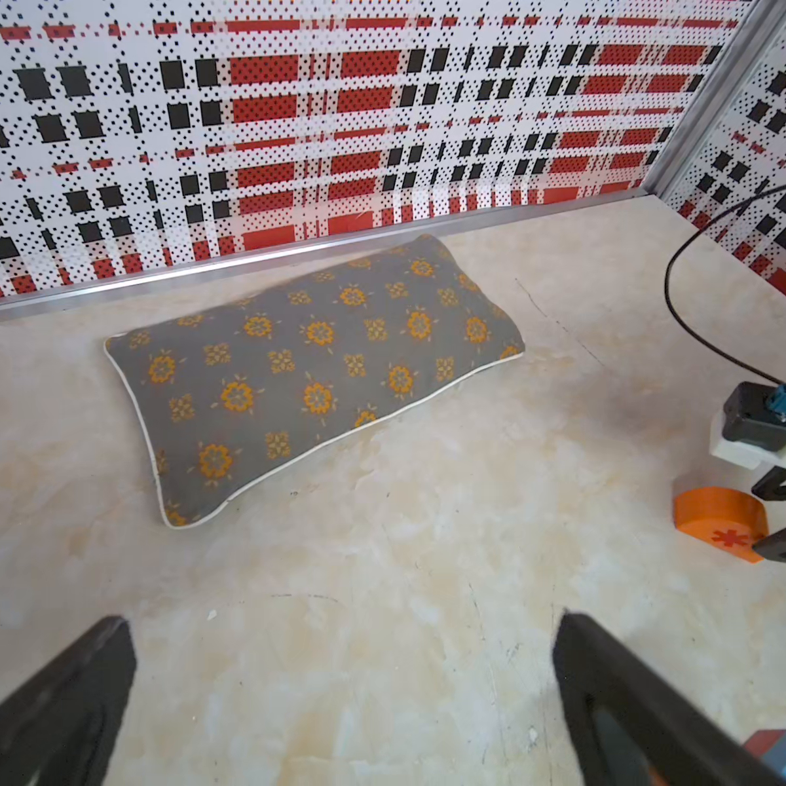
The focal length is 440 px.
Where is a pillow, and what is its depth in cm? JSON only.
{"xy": [266, 374], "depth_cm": 35.0}
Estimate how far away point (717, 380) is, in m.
0.490
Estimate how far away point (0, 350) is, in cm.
40.6
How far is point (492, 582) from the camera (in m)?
0.337
